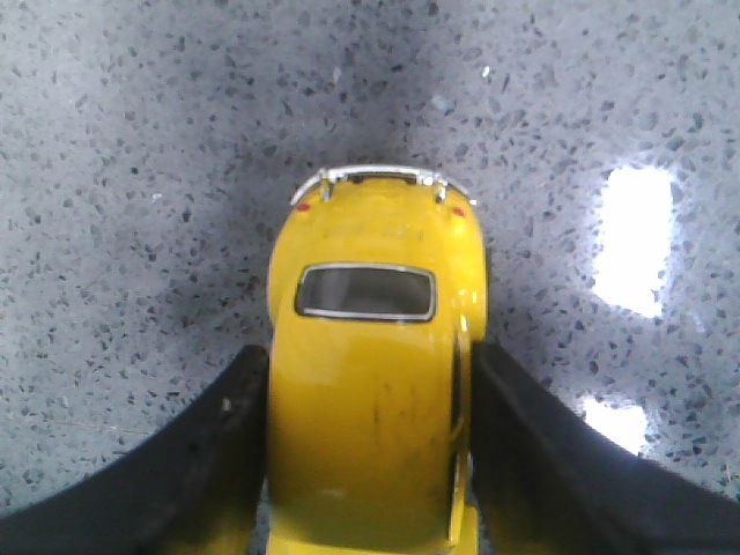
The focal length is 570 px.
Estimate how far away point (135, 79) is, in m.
0.137
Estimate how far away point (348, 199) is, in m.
0.110
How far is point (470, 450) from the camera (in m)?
0.105
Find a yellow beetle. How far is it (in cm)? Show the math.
Position in the image: (376, 291)
Opposite edges: (271, 359), (469, 361)
Apparent size = sqrt((469 - 271)**2 + (361 - 359)**2) = 198 px
Real size ~ 3.5 cm
Distance from the camera = focal length * real size / apparent size = 570 * 3.5 / 198 = 10.1 cm
